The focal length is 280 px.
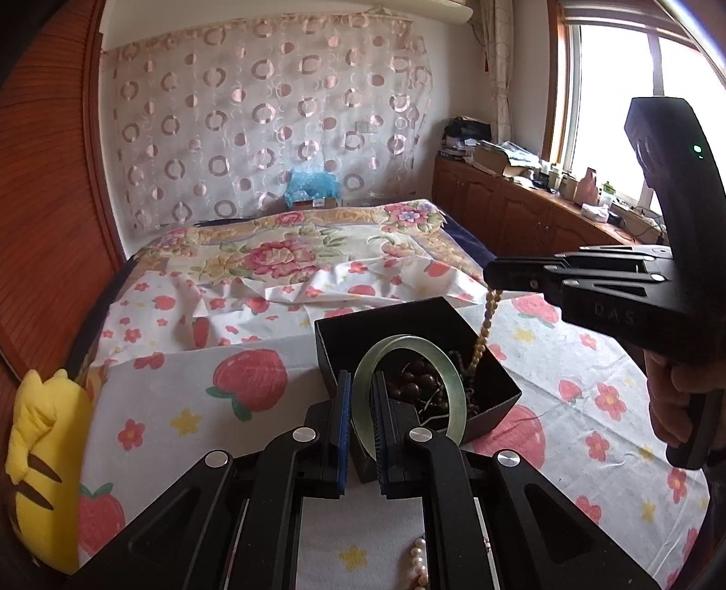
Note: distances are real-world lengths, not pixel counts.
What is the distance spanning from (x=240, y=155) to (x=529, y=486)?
2.03m

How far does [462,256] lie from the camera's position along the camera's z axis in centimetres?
105.9

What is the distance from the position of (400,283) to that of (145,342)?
735 mm

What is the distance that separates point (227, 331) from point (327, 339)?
18.66 inches

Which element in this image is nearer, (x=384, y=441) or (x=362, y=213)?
(x=384, y=441)

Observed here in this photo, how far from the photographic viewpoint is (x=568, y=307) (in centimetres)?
8.8

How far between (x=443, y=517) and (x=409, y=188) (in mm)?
2244

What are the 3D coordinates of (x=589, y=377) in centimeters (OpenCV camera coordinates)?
(27.5, 9.6, 25.3)

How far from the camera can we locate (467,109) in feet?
6.03

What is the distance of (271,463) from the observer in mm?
62

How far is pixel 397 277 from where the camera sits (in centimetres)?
86.5

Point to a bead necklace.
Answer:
[485, 330]

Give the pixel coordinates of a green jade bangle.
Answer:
(411, 387)

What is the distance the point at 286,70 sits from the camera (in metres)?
1.37

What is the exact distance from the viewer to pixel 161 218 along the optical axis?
5.283 feet

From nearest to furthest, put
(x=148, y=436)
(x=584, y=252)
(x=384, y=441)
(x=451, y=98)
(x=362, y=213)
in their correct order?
(x=384, y=441) < (x=584, y=252) < (x=148, y=436) < (x=362, y=213) < (x=451, y=98)

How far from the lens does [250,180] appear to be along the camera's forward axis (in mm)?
1733

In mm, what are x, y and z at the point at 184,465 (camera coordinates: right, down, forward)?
(-148, 138, 168)

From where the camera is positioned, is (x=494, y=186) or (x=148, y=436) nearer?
(x=148, y=436)

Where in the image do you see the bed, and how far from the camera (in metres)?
(187, 410), 0.211 metres
